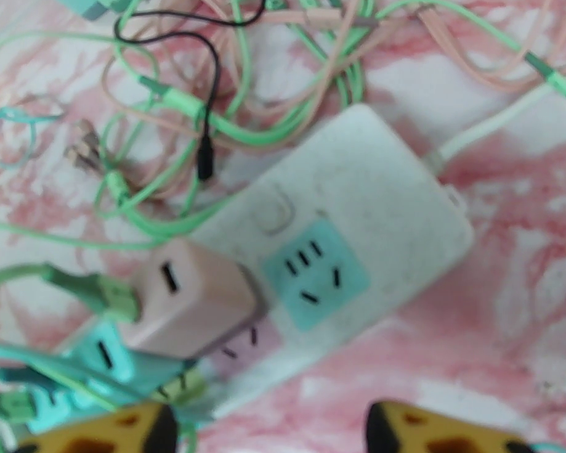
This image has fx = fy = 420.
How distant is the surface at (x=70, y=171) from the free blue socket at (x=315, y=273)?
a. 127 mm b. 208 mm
b.
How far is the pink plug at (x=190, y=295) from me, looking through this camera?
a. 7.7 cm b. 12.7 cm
b.
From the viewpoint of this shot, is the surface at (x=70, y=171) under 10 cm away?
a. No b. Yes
a.
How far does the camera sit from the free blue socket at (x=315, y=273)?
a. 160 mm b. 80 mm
a.
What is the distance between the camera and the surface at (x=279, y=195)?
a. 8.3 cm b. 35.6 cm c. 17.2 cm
c.
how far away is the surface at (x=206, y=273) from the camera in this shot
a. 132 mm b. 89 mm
a.
